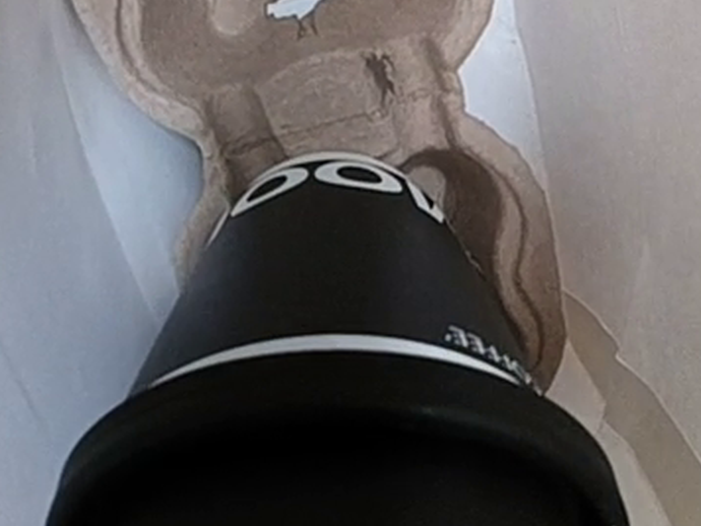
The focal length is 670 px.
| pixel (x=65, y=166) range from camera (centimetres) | 18.5 |
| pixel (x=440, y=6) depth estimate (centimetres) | 19.1 |
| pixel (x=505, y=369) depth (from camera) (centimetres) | 9.3 |
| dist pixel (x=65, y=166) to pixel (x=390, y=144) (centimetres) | 9.8 |
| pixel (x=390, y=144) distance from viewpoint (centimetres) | 19.9 |
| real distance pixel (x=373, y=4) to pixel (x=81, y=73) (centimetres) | 9.0 |
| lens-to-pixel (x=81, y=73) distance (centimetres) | 18.3 |
